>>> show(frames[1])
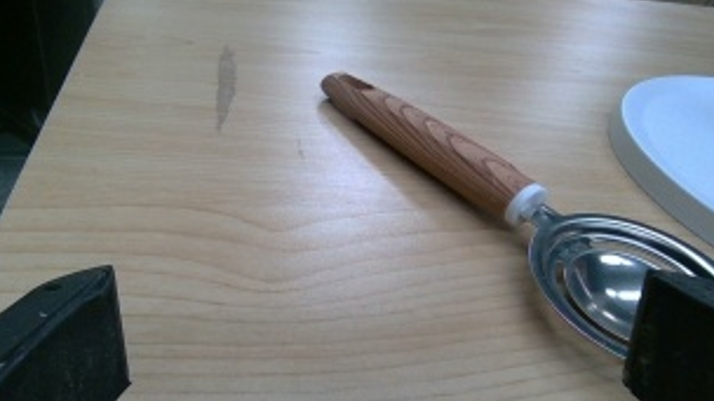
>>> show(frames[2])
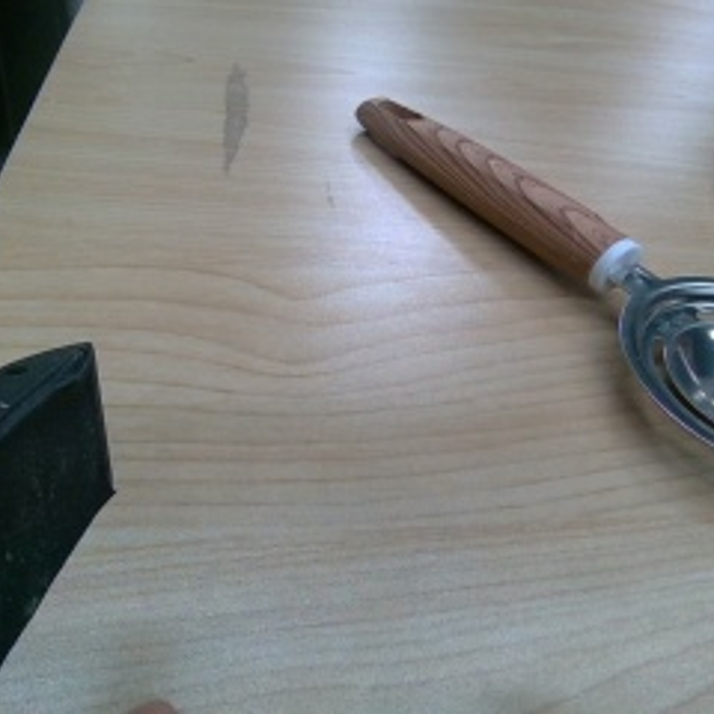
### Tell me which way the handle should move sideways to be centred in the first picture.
left

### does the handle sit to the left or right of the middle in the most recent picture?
right

